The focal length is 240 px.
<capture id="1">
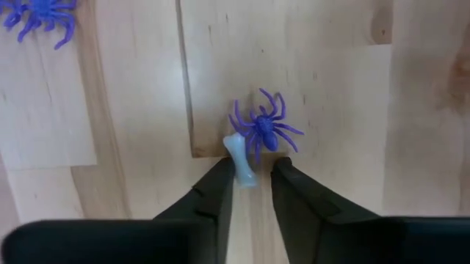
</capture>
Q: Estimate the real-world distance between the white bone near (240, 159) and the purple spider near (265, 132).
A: Around 1.6 cm.
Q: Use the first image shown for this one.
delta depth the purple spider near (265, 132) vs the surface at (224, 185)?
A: Around 2.7 cm.
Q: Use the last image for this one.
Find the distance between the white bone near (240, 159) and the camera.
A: Around 10.4 cm.
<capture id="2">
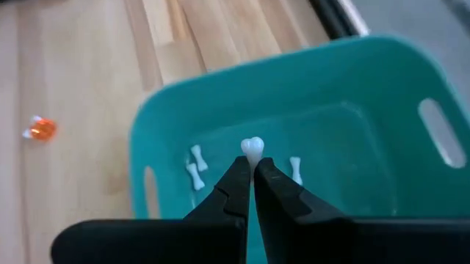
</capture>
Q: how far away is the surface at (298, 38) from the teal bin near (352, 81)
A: Around 8.8 cm.
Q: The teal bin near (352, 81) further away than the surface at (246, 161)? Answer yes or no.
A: Yes.
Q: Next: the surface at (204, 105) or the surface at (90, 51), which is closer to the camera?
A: The surface at (204, 105).
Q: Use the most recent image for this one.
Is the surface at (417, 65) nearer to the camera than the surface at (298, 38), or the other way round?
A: The surface at (417, 65).
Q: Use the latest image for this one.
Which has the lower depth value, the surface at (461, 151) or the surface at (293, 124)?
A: The surface at (461, 151).
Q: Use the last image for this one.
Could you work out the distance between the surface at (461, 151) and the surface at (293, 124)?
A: Around 11.8 cm.
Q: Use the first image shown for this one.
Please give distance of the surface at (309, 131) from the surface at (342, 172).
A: Around 2.6 cm.
